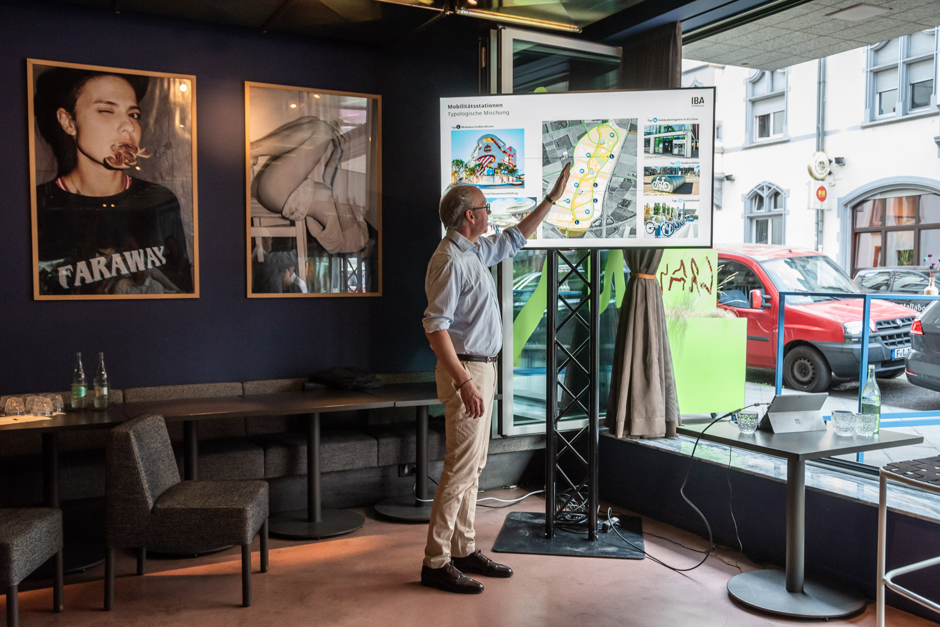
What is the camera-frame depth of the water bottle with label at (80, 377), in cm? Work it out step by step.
Opposite edges: (79, 351), (79, 410)
Physical span across the line of sight ≈ 28.5 cm
Apparent span = 410 - 351 = 59 px
Focal length ≈ 690 px
Distance = focal length · physical span / apparent span = 690 · 28.5 / 59 = 333.3 cm
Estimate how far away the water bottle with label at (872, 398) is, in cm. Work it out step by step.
Opposite edges: (870, 364), (876, 432)
Physical span across the line of sight ≈ 29.1 cm
Apparent span = √((876 - 870)² + (432 - 364)²) = 68 px
Distance = focal length · physical span / apparent span = 690 · 29.1 / 68 = 295.3 cm
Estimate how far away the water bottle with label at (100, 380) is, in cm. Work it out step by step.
Opposite edges: (101, 351), (100, 409)
Physical span across the line of sight ≈ 28.6 cm
Apparent span = √((101 - 100)² + (409 - 351)²) = 58 px
Distance = focal length · physical span / apparent span = 690 · 28.6 / 58 = 340.2 cm
